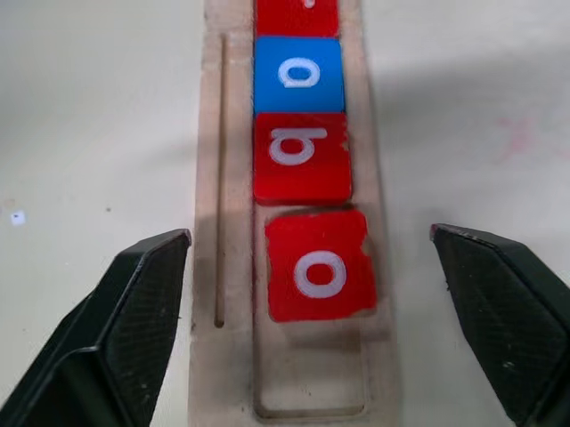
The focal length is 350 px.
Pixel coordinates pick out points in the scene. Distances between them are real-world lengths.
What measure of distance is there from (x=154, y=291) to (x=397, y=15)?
0.494 ft

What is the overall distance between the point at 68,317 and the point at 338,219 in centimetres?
7.7

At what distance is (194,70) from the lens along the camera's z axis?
14.4cm

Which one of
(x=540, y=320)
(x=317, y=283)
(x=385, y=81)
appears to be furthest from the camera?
(x=385, y=81)

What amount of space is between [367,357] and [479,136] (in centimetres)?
9.9

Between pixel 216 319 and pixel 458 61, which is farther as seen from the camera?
pixel 458 61

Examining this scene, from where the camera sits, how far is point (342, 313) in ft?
0.336

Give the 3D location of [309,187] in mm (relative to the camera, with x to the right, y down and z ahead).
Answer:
(10, -9, 114)

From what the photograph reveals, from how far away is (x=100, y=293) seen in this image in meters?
0.064

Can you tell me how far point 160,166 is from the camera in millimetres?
135

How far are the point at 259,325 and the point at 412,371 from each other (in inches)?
2.04

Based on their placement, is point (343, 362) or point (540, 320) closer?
point (540, 320)

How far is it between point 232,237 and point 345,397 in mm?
62

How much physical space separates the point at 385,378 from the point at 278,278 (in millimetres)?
46

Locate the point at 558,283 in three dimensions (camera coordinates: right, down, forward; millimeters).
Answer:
(51, 13, 63)

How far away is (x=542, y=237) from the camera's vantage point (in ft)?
0.420

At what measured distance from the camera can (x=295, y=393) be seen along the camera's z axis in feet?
0.347

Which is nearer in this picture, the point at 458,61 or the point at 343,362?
the point at 343,362

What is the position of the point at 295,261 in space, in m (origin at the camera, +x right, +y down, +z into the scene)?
(0.005, 0.015, 0.107)

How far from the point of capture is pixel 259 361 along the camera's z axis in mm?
108

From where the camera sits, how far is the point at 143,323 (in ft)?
0.225

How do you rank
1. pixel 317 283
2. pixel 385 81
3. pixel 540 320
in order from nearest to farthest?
pixel 540 320
pixel 317 283
pixel 385 81

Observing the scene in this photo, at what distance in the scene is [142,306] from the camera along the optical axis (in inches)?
2.71
